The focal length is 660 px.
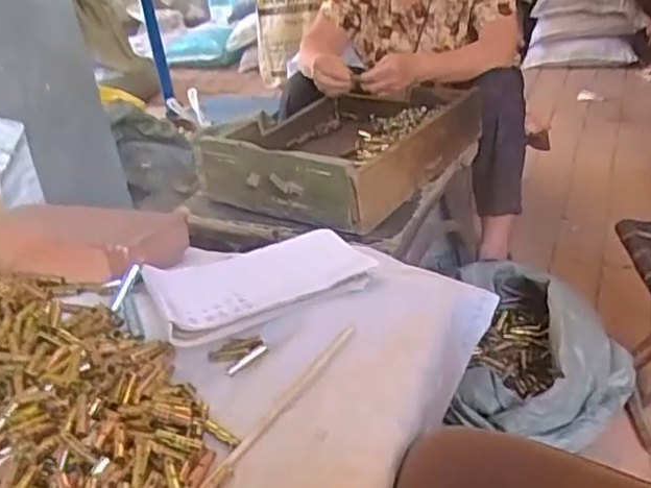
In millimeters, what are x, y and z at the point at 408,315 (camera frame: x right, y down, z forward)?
(74, 64, 588)

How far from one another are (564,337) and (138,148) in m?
0.97

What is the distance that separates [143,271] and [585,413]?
31.88 inches

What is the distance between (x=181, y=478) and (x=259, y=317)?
163mm

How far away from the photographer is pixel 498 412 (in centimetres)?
108.9

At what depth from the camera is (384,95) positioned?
4.396ft

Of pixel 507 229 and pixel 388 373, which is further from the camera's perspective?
pixel 507 229

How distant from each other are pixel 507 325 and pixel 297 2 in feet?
6.46

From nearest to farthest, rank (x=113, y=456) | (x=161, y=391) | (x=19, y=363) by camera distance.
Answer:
(x=113, y=456), (x=161, y=391), (x=19, y=363)

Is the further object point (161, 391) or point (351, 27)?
point (351, 27)

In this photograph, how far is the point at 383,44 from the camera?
1.54m

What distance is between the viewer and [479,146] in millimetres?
1332

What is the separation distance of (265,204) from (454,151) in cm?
38.8

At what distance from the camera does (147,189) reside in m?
1.42

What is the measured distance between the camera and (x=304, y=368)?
0.55m

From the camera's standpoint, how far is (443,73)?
1.34 m

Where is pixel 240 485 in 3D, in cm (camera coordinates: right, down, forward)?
(-5.8, 16.5, 45.5)

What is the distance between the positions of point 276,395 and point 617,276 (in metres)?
1.16

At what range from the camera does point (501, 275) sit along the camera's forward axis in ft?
4.40

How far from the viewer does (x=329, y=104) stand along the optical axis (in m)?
1.36

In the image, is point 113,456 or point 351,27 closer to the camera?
point 113,456

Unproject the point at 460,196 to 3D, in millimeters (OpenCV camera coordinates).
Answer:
(266, -94, 1292)

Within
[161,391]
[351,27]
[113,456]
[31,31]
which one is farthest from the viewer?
[351,27]
